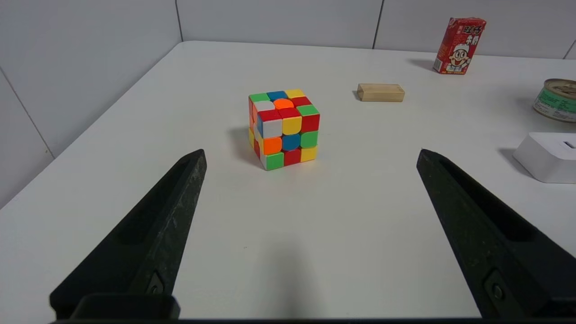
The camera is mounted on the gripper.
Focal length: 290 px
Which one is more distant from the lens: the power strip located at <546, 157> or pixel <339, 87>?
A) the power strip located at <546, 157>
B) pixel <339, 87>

B

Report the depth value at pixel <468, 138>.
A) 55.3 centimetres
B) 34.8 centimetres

B

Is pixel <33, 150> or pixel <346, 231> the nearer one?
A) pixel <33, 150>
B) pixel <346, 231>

B

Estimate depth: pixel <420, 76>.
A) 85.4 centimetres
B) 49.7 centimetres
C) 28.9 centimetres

B

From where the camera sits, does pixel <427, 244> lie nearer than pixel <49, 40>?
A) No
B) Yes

B

